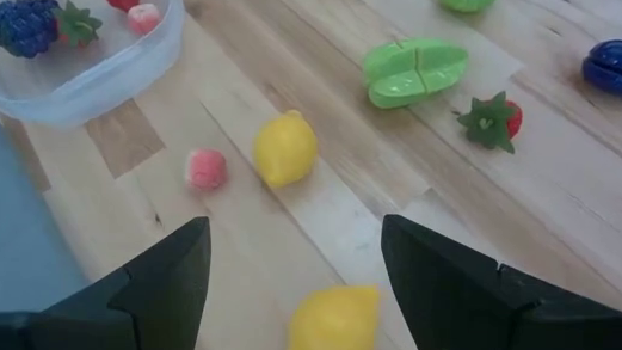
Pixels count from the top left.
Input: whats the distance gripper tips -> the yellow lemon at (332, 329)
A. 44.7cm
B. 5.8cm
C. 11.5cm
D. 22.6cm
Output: C
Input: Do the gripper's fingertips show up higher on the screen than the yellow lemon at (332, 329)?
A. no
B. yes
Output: B
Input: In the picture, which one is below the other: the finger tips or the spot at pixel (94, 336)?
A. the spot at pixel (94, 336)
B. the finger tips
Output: A
